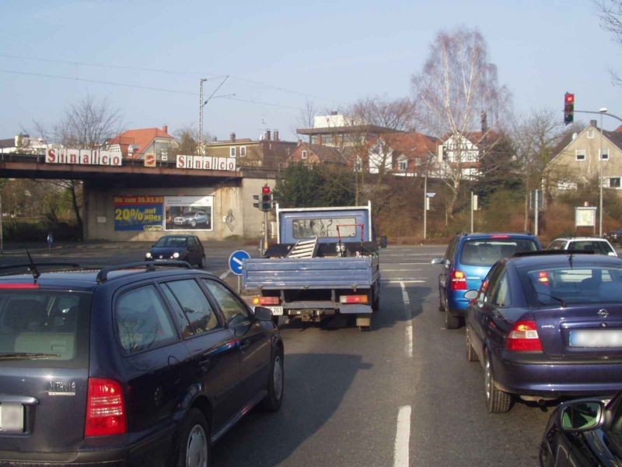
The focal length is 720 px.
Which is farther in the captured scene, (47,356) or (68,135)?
(68,135)

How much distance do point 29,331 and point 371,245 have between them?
37.5 ft

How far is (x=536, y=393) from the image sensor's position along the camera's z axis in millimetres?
6082

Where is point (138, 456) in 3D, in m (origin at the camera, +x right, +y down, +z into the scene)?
(-0.98, 1.26, 4.05)

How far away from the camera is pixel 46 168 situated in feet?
154

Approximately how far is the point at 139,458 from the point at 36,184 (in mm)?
64969

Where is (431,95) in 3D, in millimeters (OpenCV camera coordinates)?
(8606, -9824, 51000)

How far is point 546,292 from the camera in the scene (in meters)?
6.75

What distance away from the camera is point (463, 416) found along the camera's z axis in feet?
22.4

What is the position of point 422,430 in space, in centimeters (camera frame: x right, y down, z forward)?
(99, 175, 637)

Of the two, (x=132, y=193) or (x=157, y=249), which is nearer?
(x=157, y=249)

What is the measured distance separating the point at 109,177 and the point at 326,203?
54.1 feet

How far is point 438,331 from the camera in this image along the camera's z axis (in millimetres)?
12602

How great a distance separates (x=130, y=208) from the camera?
58.0 meters

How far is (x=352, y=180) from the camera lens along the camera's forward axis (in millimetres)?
53062

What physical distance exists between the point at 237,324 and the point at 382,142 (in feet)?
154

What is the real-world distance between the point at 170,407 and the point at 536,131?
1930 inches

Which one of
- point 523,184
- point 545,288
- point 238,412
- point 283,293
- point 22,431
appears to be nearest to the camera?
point 22,431

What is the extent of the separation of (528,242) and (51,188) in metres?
62.1

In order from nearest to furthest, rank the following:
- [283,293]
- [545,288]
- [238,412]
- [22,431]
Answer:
[22,431]
[238,412]
[545,288]
[283,293]

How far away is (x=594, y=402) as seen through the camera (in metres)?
3.40

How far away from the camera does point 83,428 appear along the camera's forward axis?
3.94 meters

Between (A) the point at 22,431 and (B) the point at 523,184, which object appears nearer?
(A) the point at 22,431
